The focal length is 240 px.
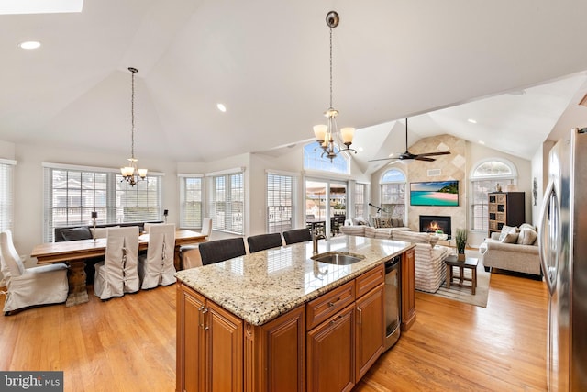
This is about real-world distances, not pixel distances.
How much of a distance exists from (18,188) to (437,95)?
6988 mm

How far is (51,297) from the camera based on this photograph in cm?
335

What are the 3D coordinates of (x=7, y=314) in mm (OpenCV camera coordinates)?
(-3633, 1505, 3049)

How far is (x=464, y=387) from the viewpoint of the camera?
75.2 inches

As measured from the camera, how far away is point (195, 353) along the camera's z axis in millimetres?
1539

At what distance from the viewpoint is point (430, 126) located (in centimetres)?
744

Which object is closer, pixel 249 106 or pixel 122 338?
pixel 122 338

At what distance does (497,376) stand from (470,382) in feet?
0.90

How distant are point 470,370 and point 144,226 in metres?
6.23

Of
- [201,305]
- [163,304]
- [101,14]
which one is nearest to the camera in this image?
[201,305]

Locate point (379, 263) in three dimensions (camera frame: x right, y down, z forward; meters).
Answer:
(0.74, 0.59, 2.08)

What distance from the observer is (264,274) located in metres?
1.73

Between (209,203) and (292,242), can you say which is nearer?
(292,242)

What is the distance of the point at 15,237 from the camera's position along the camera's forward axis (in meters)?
4.38

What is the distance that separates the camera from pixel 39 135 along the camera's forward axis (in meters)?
4.48

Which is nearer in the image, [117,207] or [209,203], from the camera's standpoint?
[117,207]

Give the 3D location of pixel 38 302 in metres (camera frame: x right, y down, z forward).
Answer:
(-3.47, 1.45, 3.27)

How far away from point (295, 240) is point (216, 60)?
276 centimetres

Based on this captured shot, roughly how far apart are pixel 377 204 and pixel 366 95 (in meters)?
7.17

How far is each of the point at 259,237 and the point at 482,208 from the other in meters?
7.88

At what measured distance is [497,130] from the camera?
16.4 ft

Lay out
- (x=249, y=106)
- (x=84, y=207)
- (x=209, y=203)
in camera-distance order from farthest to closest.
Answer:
(x=209, y=203) > (x=84, y=207) > (x=249, y=106)

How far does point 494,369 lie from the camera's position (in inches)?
83.1
